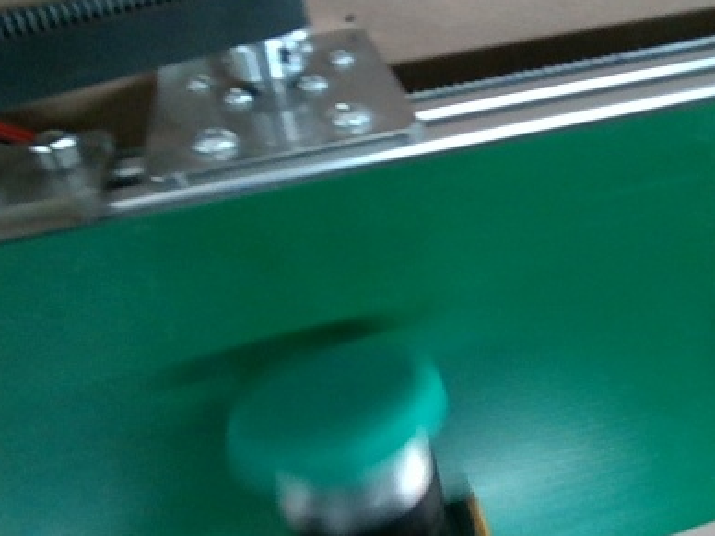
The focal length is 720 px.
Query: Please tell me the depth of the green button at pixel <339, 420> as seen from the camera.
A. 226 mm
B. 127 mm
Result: B. 127 mm
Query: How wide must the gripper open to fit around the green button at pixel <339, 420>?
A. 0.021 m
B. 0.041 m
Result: B. 0.041 m
